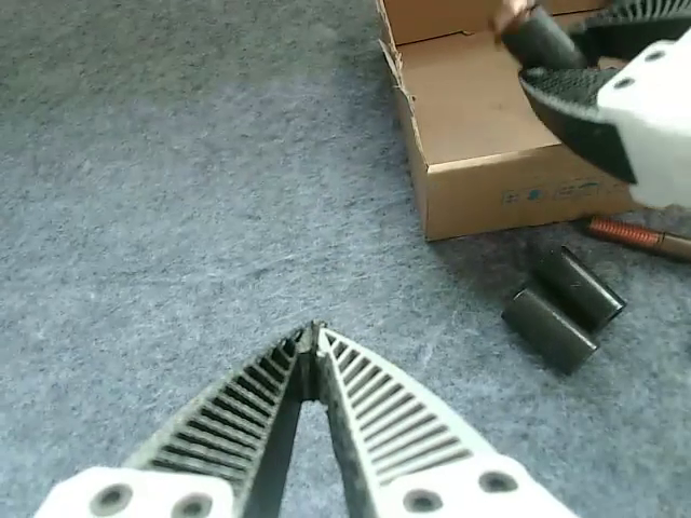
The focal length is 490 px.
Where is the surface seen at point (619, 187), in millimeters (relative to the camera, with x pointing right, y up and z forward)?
(116, 30, 208)

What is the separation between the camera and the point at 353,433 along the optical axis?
0.301ft

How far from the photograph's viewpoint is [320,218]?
0.820ft

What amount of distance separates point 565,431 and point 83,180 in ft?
0.933

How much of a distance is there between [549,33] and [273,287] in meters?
0.154

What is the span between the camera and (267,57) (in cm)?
32.4

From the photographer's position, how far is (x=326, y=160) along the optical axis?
0.884ft

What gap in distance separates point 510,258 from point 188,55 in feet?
0.852

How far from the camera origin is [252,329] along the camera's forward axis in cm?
22.4

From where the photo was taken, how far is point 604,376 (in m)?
0.189

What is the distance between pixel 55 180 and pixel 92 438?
16.6 cm

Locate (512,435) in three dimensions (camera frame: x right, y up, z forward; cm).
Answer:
(6.3, -6.6, 18.3)

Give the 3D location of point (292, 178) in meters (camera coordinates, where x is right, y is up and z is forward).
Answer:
(-0.029, 0.044, 0.267)

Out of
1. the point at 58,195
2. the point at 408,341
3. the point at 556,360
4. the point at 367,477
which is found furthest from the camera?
the point at 58,195

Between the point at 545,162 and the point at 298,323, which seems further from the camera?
the point at 298,323

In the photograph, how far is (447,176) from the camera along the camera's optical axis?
191 mm

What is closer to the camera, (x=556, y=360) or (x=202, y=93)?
(x=556, y=360)

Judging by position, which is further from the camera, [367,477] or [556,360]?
[556,360]

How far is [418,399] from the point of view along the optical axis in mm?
98

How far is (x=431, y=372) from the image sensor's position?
200mm

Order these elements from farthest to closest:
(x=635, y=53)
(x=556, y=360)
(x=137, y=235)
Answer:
1. (x=137, y=235)
2. (x=556, y=360)
3. (x=635, y=53)

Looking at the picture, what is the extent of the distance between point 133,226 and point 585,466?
0.789 feet

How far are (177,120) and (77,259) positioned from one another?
4.13 inches
